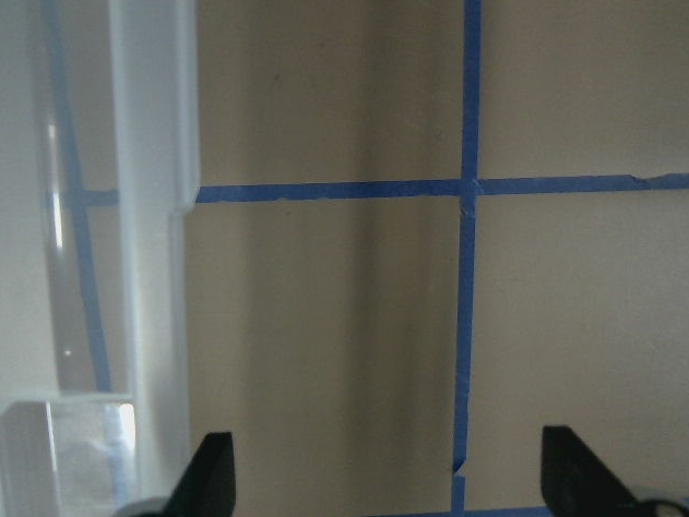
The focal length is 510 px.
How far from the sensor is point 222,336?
32.9 centimetres

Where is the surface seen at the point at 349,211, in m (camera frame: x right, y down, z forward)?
(0.003, -0.029, 0.313)

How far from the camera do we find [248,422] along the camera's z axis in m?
0.34

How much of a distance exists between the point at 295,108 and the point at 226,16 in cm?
6.2

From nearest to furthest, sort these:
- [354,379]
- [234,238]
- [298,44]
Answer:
[298,44] → [234,238] → [354,379]

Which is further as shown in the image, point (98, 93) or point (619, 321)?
point (619, 321)

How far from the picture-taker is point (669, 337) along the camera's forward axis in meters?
0.34

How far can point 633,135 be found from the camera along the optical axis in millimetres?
309

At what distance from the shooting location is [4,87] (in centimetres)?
28.9

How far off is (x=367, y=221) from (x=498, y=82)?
0.370 feet

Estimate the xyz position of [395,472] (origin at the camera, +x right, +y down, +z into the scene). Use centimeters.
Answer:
(3.6, 15.1, 35.8)

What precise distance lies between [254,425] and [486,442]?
0.528 feet

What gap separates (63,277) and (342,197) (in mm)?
180

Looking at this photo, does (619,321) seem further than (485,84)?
Yes

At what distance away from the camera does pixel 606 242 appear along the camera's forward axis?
12.77 inches

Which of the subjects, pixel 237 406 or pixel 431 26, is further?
pixel 237 406

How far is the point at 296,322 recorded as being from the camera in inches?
12.96

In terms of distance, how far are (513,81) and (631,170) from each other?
0.309ft

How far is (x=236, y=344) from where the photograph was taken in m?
0.33

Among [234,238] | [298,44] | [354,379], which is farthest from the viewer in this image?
[354,379]

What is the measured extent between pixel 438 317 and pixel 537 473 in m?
0.15

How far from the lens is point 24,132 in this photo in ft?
0.97

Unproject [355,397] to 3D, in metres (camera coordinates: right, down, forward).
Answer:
(0.007, 0.094, 0.343)
